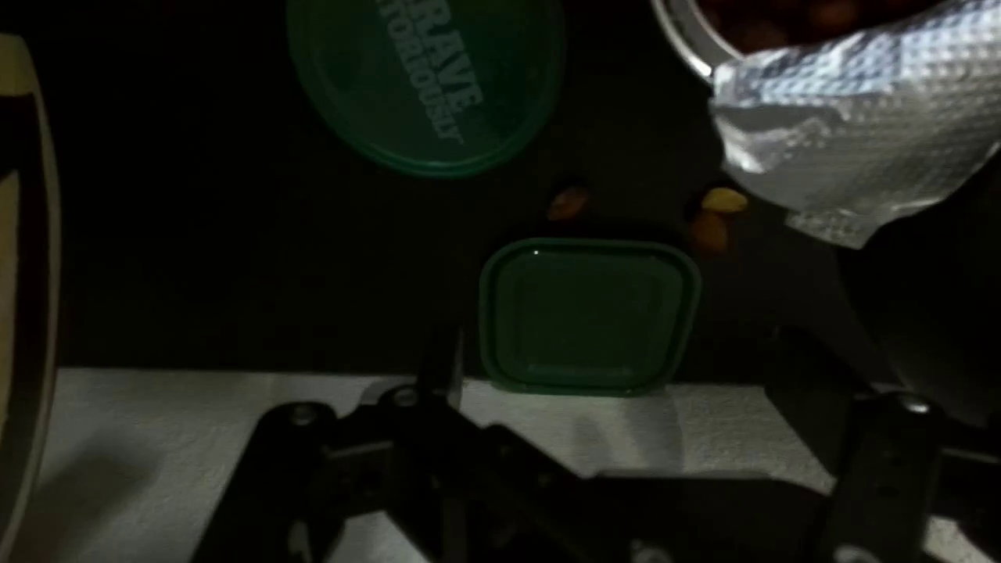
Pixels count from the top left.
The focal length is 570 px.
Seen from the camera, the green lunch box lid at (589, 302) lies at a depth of 9.7 in.
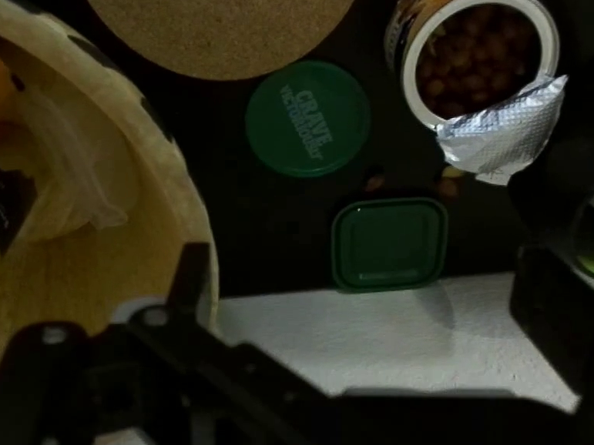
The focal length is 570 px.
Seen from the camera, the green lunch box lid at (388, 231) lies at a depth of 17.6 in.
